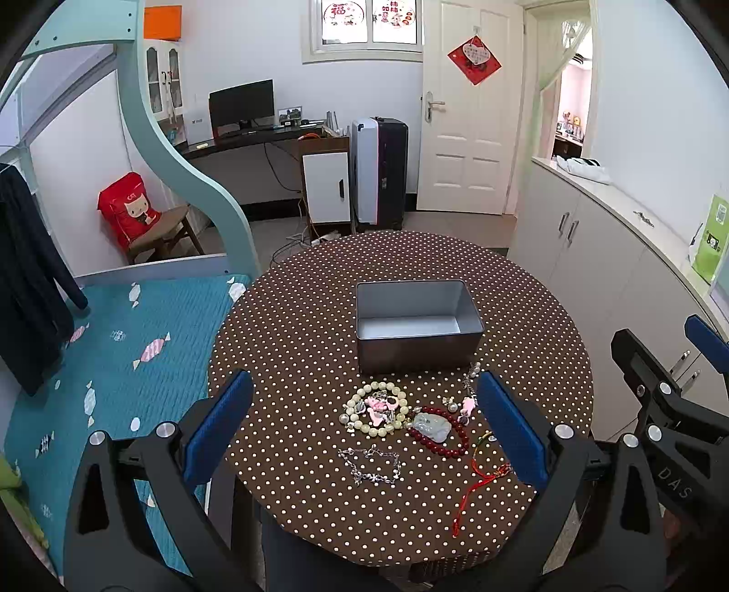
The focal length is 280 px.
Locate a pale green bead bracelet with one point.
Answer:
(375, 410)

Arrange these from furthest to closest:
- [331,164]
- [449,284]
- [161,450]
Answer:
[331,164]
[449,284]
[161,450]

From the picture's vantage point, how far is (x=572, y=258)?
0.92 metres

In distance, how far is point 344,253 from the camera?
51.6 centimetres

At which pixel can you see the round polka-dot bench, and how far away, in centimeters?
(291, 328), 37.8 centimeters

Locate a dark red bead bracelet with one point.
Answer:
(439, 432)

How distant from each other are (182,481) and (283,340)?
0.33 meters

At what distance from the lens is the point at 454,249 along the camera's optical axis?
0.52 meters

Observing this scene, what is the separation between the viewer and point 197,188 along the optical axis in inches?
27.10

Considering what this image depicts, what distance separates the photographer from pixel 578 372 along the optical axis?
0.981 ft

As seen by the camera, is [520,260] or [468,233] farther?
[468,233]

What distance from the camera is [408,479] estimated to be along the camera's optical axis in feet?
0.74

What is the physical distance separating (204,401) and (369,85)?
2238 millimetres

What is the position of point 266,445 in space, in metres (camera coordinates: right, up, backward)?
(-0.105, -0.159, -0.251)

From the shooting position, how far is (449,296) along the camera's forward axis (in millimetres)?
367

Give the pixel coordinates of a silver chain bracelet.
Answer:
(372, 464)

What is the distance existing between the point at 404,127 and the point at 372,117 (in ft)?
1.57

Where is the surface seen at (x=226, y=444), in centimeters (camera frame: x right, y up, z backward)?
(-4.9, -5.2, -7.9)

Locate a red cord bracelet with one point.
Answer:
(486, 480)

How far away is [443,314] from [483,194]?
2.18m

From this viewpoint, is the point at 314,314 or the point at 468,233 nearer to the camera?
the point at 314,314

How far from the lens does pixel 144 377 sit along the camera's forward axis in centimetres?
58.2

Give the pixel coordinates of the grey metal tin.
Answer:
(417,326)
